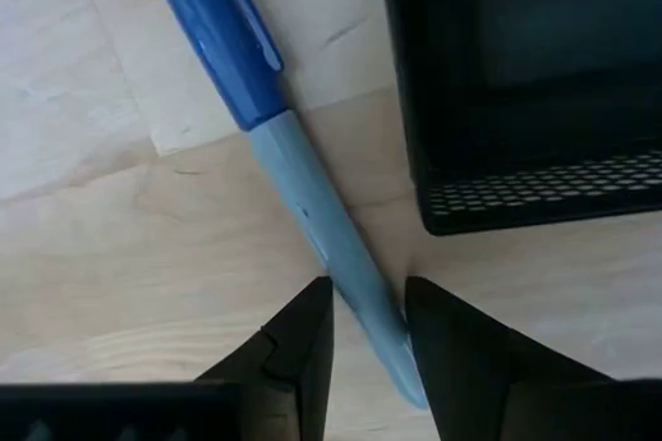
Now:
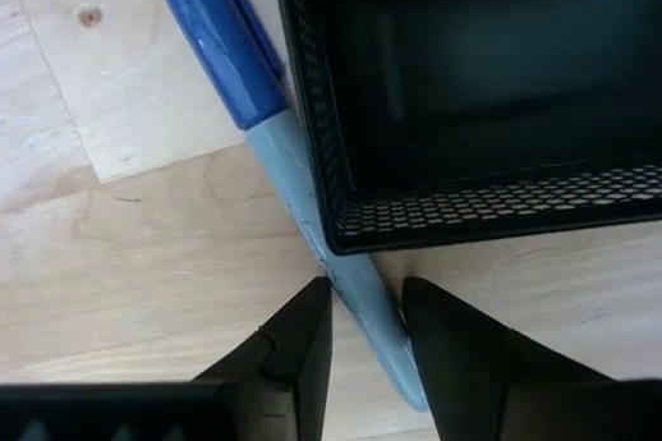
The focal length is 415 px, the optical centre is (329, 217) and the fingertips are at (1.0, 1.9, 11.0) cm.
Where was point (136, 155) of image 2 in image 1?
[194, 127]
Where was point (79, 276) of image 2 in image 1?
[139, 250]
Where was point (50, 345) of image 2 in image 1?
[110, 319]
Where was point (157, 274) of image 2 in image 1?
[216, 248]
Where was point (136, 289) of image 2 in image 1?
[194, 264]
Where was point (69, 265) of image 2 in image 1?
[129, 239]
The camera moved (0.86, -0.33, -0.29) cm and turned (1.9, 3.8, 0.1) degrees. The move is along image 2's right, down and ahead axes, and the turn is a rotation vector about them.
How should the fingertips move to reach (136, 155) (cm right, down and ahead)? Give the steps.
In image 1: (194, 127)
Lens distortion: small
Corrected for the turn = (194, 127) rotated by (-1.9, -3.8, -0.1) degrees = (164, 140)
Parallax in x = 164 - 136 = 28 px
Pixels from centre = 164 - 329 = -165 px
Depth = (focal length * move right - pixels from centre * move ahead) / parallax = (415 * 0.86 - (-165) * (-0.29)) / 28 = (356.9 - 47.85) / 28 = 309.05 / 28 = 11.0 cm
Right of the camera = (x - centre x) * depth / focal length = (136 - 329) * 11.0 / 415 = -5.1 cm
Down from the camera = (y - centre y) * depth / focal length = (155 - 217) * 11.0 / 415 = -1.6 cm
Offset = (right, down, depth) - fingertips = (-5.1, -1.6, 11.0) - (1.0, 1.9, 11.0) = (-6.1, -3.5, 0.0) cm
If I closed now, would that point be between the fingertips? no
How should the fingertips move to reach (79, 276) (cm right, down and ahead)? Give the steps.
In image 1: (139, 250)
Lens distortion: small
Corrected for the turn = (139, 250) rotated by (-1.9, -3.8, -0.1) degrees = (104, 266)
Parallax in x = 104 - 79 = 25 px
Pixels from centre = 104 - 329 = -225 px
Depth = (focal length * move right - pixels from centre * move ahead) / parallax = (415 * 0.86 - (-225) * (-0.29)) / 25 = (356.9 - 65.25) / 25 = 291.65 / 25 = 11.7 cm
Right of the camera = (x - centre x) * depth / focal length = (79 - 329) * 11.7 / 415 = -7.0 cm
Down from the camera = (y - centre y) * depth / focal length = (276 - 217) * 11.7 / 415 = 1.7 cm
Offset = (right, down, depth) - fingertips = (-7.0, 1.7, 11.7) - (1.0, 1.9, 11.0) = (-8.0, -0.2, 0.7) cm
If I closed now, would that point be between the fingertips? no
